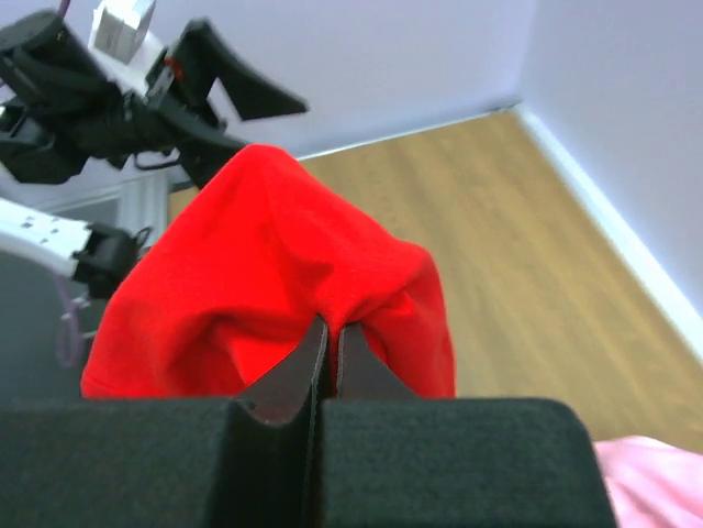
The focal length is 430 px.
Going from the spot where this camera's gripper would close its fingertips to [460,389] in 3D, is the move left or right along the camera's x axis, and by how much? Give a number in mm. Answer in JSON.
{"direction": "right", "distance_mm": 146}

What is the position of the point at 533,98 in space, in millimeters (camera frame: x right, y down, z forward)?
(358, -335, 856)

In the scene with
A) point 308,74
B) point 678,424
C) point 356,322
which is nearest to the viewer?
point 356,322

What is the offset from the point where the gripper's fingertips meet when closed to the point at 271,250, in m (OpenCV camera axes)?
(-0.021, -0.025, -0.005)

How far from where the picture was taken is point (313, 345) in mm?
112

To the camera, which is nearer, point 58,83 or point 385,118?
point 58,83

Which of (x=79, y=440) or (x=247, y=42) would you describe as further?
(x=247, y=42)

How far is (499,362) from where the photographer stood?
58.4 cm

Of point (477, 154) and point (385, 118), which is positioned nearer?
point (477, 154)

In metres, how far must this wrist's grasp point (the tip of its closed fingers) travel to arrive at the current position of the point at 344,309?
0.02

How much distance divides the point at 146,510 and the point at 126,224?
867 millimetres

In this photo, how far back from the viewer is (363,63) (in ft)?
2.53

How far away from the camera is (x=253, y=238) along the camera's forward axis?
0.480 ft

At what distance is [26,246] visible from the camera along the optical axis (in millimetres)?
538

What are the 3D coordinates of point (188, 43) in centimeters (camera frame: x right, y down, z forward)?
(-14.6, -19.6, 37.6)

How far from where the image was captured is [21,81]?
342mm

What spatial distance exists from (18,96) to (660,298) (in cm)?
79.1

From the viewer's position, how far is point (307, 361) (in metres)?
0.10

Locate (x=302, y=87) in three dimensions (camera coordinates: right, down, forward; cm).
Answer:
(-9.5, -32.5, 78.2)

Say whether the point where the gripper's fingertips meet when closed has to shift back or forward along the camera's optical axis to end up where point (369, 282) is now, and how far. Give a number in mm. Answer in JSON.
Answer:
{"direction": "back", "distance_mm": 20}

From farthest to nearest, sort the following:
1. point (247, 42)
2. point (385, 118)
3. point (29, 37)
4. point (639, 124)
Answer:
point (385, 118), point (247, 42), point (639, 124), point (29, 37)

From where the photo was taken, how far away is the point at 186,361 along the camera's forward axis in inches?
5.79

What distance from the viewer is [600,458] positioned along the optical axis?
44.1cm

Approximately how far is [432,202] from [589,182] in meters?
0.27

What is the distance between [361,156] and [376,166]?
41 mm

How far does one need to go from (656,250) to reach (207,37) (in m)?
0.66

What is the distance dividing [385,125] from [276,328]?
0.82 meters
